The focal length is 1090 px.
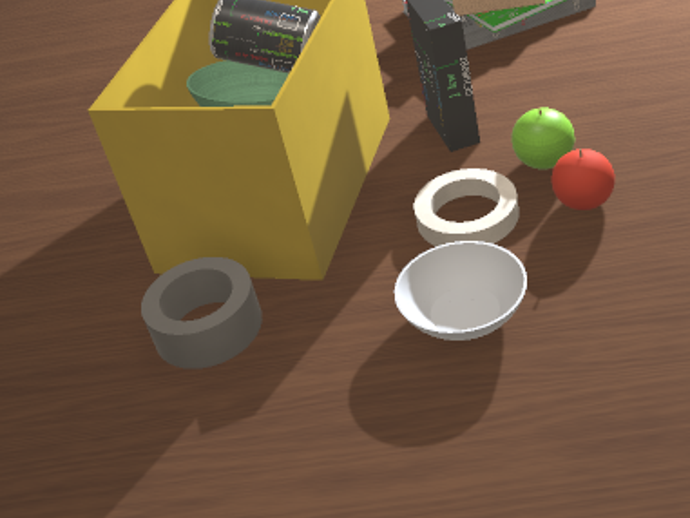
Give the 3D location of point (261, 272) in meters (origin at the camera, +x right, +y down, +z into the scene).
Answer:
(-0.089, 0.014, 1.184)

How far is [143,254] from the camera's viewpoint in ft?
4.143

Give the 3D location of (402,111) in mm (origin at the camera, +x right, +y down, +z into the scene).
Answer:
(74, -188, 1381)

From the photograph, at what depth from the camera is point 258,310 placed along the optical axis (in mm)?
1126

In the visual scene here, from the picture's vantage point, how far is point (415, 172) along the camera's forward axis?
4.189 feet

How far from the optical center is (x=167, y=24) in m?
1.226

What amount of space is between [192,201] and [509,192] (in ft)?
1.108

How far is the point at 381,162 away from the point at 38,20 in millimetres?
784

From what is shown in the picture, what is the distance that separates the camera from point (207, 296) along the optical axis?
1168mm

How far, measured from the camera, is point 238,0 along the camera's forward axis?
1.193 metres

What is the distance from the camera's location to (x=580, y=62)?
138.6 cm

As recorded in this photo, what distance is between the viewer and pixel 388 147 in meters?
1.327

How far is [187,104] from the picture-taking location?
1279 mm

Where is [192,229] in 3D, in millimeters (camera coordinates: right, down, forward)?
(-161, -32, 1167)

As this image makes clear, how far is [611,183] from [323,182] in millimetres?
303
